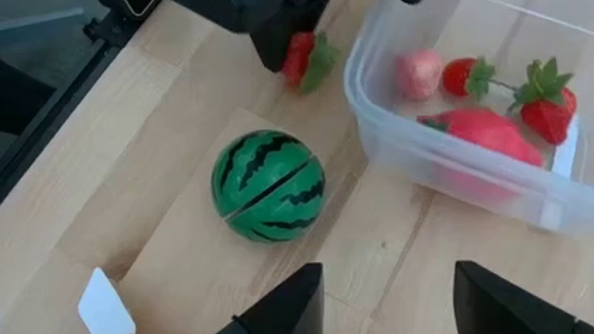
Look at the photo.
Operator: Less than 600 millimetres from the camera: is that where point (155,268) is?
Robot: Yes.
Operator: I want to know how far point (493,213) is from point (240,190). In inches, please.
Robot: 6.2 inches or so.
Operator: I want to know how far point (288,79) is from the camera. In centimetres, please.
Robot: Its depth is about 30.4 centimetres.
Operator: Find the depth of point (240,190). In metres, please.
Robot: Roughly 0.230 metres from the viewpoint.
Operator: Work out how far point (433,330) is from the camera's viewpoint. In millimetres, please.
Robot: Maybe 252 millimetres.
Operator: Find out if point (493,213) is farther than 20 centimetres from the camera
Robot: Yes.
